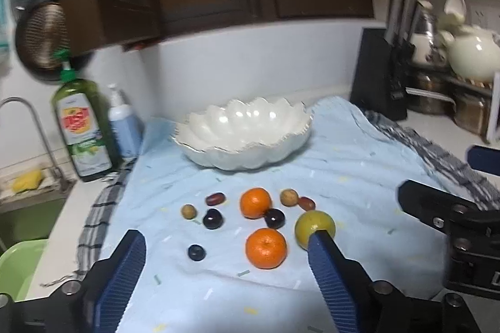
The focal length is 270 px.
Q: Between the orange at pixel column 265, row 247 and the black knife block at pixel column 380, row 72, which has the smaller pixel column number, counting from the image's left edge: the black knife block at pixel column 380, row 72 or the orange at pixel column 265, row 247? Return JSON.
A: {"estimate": "the orange"}
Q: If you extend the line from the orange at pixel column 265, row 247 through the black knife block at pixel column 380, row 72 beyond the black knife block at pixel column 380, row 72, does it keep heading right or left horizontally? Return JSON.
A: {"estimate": "right"}
